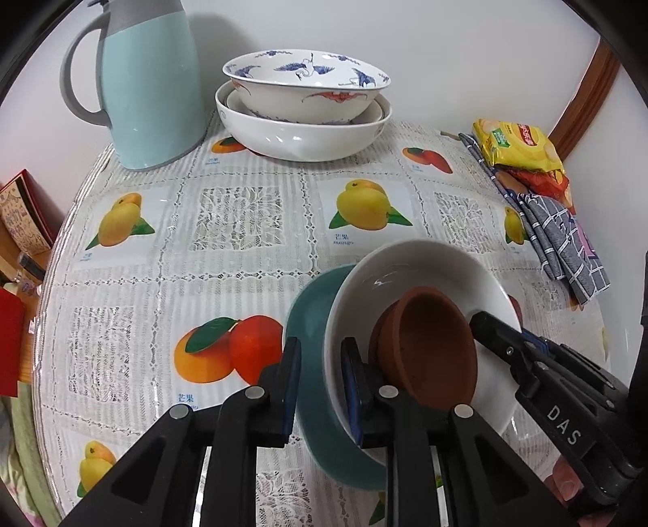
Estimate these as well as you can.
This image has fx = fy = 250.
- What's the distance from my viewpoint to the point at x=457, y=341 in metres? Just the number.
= 0.125
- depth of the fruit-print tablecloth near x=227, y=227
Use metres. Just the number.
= 0.199
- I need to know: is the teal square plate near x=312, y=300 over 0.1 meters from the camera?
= yes
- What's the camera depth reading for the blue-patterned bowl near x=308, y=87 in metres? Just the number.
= 0.155
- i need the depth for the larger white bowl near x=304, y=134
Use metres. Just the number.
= 0.183
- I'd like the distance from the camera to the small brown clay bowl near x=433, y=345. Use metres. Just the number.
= 0.127
